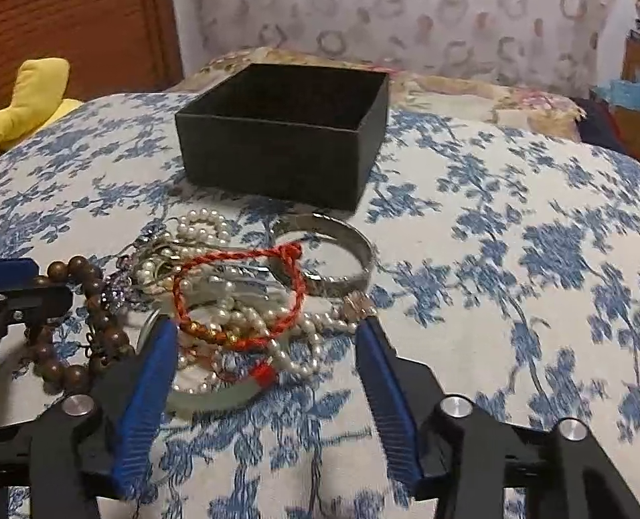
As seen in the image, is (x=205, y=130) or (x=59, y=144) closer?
(x=205, y=130)

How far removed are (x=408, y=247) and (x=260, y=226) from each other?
0.092 metres

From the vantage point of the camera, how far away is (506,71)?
1803 mm

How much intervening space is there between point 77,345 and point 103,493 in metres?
0.149

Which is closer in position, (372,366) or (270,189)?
(372,366)

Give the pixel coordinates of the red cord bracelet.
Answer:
[242,295]

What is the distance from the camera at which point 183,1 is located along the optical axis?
188.9 cm

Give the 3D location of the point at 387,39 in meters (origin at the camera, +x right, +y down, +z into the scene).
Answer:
(0.376, -1.105, 1.876)

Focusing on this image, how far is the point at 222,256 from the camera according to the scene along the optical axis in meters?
0.193

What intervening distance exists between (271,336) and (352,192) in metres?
0.120

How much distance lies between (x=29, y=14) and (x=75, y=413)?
1.073 m

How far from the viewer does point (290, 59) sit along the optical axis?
1.339 metres

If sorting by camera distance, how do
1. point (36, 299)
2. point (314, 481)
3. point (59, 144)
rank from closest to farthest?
point (314, 481) < point (36, 299) < point (59, 144)

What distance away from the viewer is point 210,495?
5.28 inches

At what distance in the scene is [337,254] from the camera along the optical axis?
23.6cm

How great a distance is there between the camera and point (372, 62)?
1978mm

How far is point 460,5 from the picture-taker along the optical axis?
5.435ft

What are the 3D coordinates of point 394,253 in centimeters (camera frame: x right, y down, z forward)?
(4.3, -0.3, 23.6)
